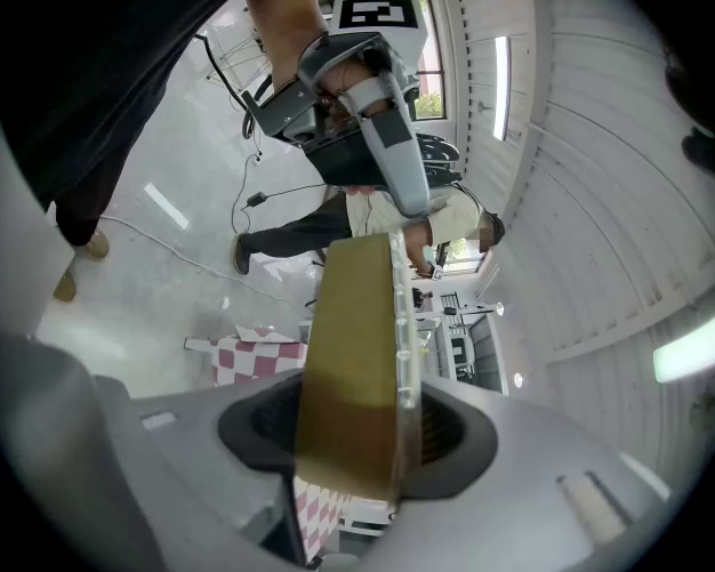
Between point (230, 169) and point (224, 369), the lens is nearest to point (224, 369).
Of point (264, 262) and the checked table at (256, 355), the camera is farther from point (264, 262).
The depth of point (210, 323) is 0.87 m.
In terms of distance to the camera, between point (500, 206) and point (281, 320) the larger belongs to point (500, 206).
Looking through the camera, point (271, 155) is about 1.48 m away.
